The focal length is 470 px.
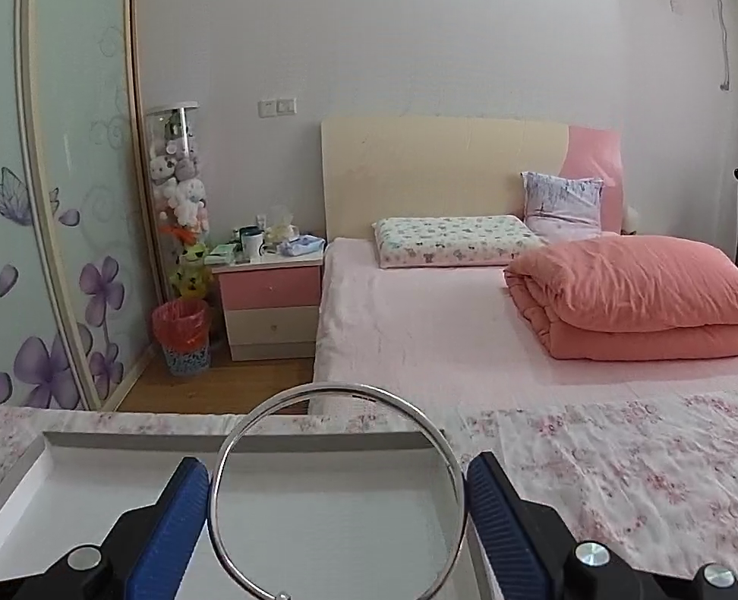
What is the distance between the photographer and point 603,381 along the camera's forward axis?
101.8cm

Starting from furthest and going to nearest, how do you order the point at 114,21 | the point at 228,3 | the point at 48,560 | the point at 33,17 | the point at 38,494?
1. the point at 228,3
2. the point at 114,21
3. the point at 33,17
4. the point at 38,494
5. the point at 48,560

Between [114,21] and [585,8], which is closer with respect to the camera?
[114,21]

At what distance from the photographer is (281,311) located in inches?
78.73

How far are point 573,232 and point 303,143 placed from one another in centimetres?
129.7

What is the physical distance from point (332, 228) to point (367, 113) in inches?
22.64

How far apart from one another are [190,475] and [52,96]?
179.7 cm

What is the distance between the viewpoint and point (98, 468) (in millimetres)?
312

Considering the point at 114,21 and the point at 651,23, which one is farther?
the point at 651,23

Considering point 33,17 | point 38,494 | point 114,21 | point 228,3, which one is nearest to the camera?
point 38,494

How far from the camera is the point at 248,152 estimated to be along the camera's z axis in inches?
83.24

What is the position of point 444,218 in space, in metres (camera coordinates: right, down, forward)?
(0.339, -0.368, 2.067)

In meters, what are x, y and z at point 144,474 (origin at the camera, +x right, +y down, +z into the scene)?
(-0.172, 0.132, 0.313)

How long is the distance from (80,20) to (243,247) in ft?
4.186

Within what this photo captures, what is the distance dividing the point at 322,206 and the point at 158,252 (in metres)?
0.862

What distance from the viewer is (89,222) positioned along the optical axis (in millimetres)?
1609

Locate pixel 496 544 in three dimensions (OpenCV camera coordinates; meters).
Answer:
(0.028, 0.052, 0.088)

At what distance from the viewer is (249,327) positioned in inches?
79.67

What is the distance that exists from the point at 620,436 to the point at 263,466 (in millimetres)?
300

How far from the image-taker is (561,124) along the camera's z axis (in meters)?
2.103

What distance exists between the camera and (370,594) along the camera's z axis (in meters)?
0.226

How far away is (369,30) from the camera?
76.58 inches

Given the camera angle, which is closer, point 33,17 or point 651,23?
point 33,17
